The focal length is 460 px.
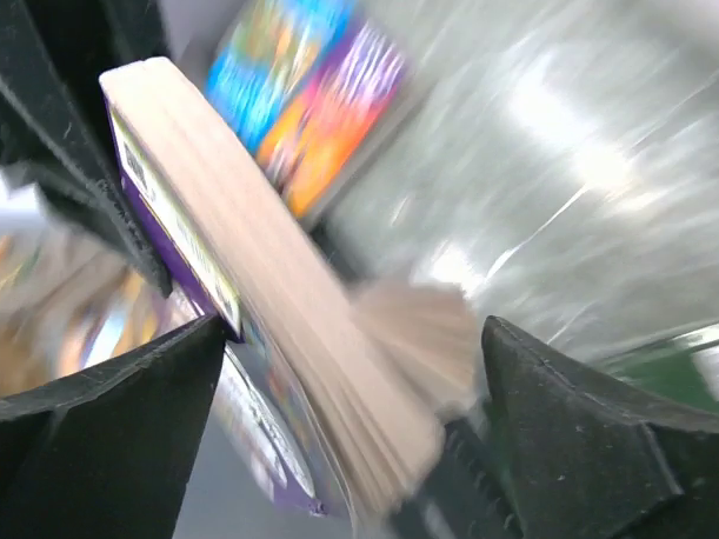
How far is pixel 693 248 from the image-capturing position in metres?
0.344

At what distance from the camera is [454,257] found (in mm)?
447

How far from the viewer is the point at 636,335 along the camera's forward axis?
36.1 cm

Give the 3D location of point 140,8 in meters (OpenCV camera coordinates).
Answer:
(-0.079, -0.094, 0.167)

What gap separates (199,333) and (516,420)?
89mm

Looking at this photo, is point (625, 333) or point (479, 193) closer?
point (625, 333)

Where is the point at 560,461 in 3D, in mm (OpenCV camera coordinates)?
(39, 38, 89)

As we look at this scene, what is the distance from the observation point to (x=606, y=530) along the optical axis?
0.073m

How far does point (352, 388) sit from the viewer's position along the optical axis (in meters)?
0.117

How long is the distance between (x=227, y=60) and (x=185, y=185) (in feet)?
1.817

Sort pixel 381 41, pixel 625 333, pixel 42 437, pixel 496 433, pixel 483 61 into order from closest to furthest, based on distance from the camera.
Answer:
pixel 42 437
pixel 625 333
pixel 496 433
pixel 483 61
pixel 381 41

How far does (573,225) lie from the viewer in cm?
39.1

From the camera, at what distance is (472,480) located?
422 millimetres

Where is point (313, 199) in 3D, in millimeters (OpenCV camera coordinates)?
(-51, -78, 518)

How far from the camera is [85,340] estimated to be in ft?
2.496

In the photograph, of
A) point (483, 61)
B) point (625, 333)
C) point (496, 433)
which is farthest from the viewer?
point (483, 61)

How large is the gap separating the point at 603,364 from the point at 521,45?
0.966 feet

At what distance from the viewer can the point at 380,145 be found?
1.643ft

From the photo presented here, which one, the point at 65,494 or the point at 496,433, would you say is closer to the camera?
the point at 65,494

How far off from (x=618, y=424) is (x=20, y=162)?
0.224 metres

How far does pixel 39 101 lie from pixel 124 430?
12.4 cm

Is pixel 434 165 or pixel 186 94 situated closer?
pixel 186 94

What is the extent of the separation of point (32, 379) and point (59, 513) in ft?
3.212
